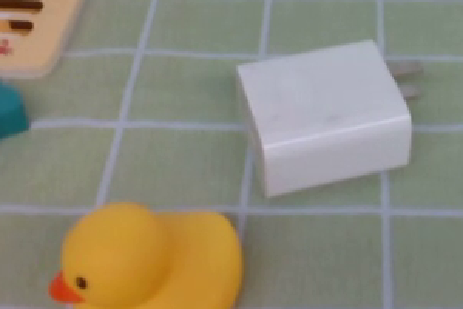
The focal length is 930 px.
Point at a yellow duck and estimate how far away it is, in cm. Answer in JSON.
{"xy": [150, 281], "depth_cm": 27.5}
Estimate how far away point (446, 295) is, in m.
0.312
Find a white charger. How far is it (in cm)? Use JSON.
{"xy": [327, 116], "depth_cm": 33.2}
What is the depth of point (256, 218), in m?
0.332
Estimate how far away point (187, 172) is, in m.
0.348
